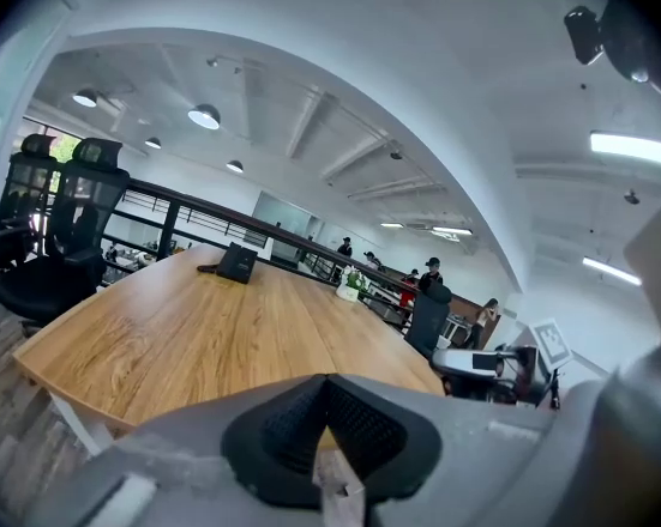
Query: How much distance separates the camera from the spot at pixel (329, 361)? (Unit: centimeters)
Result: 40 cm
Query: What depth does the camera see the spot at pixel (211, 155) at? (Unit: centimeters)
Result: 521 cm
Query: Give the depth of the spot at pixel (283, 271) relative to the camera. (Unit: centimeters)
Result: 112 cm
